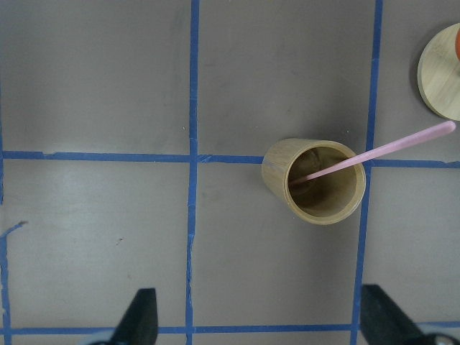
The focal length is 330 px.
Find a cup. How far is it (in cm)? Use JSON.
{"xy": [323, 200], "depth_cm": 38.4}
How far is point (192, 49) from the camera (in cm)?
42.0
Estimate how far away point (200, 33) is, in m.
0.42
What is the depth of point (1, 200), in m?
0.43
